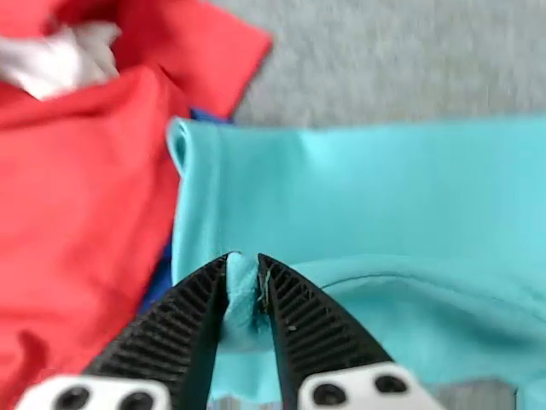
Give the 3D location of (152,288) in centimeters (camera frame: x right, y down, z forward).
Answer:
(-5.3, 4.2, 18.5)

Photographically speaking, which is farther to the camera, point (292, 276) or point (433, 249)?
point (433, 249)

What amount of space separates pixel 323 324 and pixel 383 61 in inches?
6.98

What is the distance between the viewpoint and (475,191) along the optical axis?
20.4 cm

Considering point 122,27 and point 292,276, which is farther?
point 122,27

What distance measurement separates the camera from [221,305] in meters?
0.115

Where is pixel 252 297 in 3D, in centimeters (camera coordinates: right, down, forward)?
(-0.3, 3.1, 12.4)

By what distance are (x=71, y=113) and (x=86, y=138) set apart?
0.017 m

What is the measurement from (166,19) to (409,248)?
18.7cm

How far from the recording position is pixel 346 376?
0.077 m

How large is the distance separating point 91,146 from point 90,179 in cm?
1.6

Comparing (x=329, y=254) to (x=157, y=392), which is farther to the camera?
(x=329, y=254)

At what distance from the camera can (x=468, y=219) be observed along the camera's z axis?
204 mm

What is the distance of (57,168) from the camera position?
0.166m

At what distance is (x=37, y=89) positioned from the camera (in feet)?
0.597

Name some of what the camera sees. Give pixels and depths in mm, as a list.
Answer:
- red shirt [78, 171]: 166 mm

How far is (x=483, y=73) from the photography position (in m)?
0.224

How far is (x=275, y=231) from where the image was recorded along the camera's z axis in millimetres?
192
